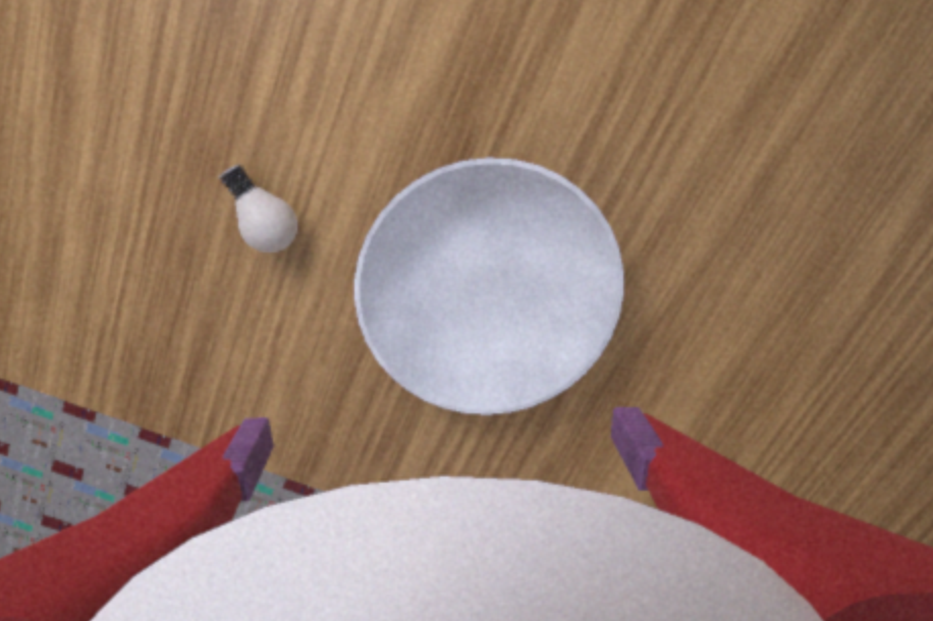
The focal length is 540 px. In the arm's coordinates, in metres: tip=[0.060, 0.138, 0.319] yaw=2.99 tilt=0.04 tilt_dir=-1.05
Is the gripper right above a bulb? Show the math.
Bulb: at (259, 212)
Where the gripper would land: (445, 225)
Gap right in the image ≈ -0.108 m
Gap up in the image ≈ 0.016 m
Image right, in the arm's axes = (cos(yaw), sin(yaw)) = (cos(2.99), sin(2.99)) = (-0.989, 0.151)
Image up, in the arm's axes = (-sin(yaw), cos(yaw)) = (-0.151, -0.989)
Move = gap right × image right + gap up × image up = -0.108 × (-0.989, 0.151) + 0.016 × (-0.151, -0.989) = (0.104, -0.032) m
Goal = tip + move = (0.060, 0.138) + (0.104, -0.032) = (0.164, 0.106) m
Distance to move = √(0.104² + (-0.032)²) = 0.109 m
Lined up (within 0.02 m)? 0.109 ≥ 0.02, so no
